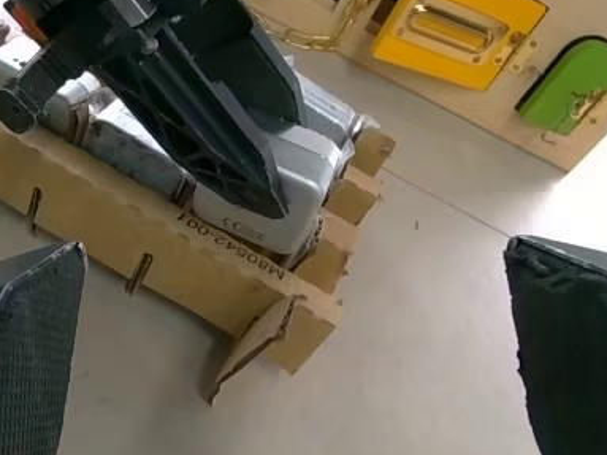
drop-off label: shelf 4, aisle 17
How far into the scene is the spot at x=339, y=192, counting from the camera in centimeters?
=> 27.2 centimeters
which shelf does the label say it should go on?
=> shelf 4
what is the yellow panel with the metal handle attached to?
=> a wooden board
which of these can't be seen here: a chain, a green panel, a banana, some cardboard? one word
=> banana
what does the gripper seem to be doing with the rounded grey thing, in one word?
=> grasping
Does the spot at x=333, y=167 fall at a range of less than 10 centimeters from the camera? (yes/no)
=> No
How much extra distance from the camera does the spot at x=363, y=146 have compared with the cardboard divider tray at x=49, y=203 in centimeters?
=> 8.5 centimeters
